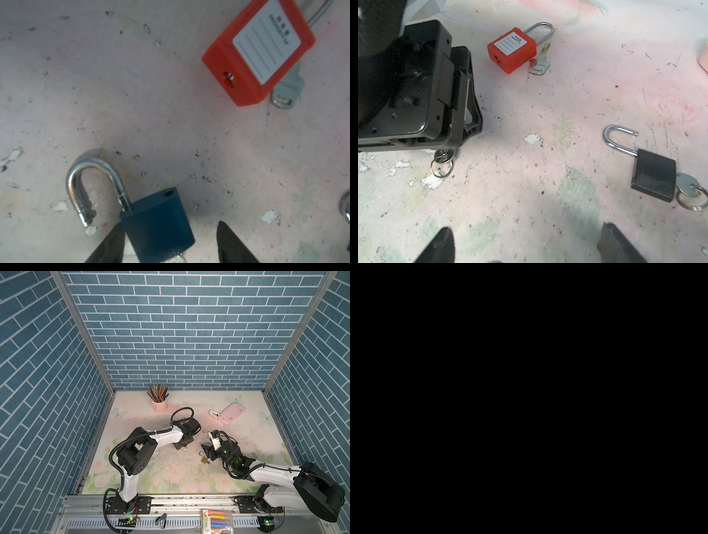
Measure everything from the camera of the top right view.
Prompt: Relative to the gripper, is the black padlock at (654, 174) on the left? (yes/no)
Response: No.

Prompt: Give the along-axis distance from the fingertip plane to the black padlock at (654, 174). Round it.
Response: 8 centimeters.

